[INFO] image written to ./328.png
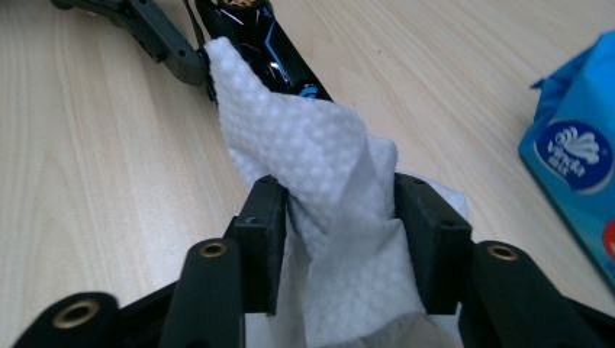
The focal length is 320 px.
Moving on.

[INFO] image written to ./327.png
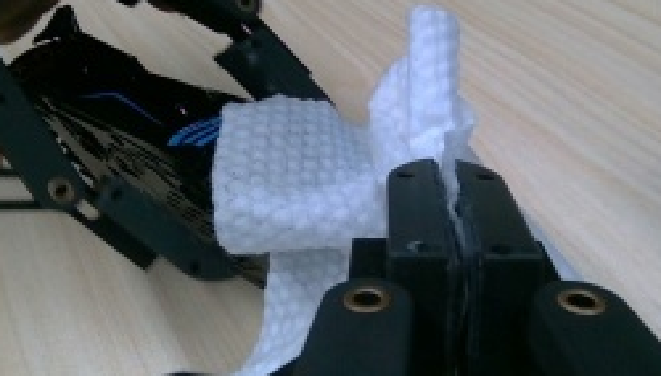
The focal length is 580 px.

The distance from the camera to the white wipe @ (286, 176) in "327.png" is 10.9 centimeters.
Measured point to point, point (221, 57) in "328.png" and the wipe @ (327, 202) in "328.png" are 5.0 centimeters apart.
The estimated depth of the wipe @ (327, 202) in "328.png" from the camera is 8.4 centimeters.
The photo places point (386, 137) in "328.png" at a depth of 18.0 centimeters.
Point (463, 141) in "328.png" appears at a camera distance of 17.9 centimeters.
